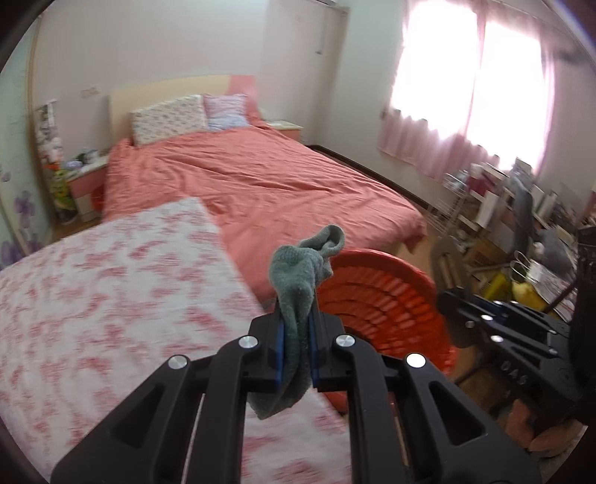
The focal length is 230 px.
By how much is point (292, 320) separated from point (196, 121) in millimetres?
2067

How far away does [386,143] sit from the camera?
2.221 m

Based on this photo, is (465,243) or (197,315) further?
(465,243)

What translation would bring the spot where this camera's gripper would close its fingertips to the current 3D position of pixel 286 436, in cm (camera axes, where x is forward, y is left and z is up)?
(2.4, 0.9, -14.3)

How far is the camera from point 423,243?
166.2 cm

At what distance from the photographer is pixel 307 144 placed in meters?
2.973

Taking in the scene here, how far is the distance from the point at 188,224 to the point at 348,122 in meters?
2.752

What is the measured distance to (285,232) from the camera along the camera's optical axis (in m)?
0.772

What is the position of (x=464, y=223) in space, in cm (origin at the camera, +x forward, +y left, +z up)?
(160.4, -146.3, 17.7)

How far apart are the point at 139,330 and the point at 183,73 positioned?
2.256m

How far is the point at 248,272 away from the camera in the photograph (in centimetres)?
62.7

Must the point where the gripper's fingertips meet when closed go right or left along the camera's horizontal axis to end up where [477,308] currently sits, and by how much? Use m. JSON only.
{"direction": "right", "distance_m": 0.136}

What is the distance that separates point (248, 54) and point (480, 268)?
2894 mm

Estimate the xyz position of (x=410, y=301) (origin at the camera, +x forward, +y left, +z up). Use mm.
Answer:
(373, -208, -106)

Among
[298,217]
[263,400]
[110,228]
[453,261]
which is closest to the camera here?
[263,400]

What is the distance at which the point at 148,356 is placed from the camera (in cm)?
19.0

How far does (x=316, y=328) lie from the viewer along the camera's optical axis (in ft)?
0.288

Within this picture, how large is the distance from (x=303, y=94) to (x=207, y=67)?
4.183ft

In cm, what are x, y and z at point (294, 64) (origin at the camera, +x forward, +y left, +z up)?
(207.7, 2.5, 208.9)

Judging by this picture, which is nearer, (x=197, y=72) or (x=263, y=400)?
(x=263, y=400)

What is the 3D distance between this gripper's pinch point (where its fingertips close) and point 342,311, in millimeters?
364

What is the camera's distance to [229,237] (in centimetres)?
72.4

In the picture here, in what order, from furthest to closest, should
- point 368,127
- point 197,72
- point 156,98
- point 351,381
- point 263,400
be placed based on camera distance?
point 368,127, point 197,72, point 156,98, point 263,400, point 351,381

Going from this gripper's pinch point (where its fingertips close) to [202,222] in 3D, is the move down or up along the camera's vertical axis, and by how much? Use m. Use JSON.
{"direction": "up", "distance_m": 0.072}

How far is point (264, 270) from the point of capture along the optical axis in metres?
0.640

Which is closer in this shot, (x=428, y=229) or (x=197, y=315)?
(x=197, y=315)

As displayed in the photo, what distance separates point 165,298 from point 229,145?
151.9 centimetres
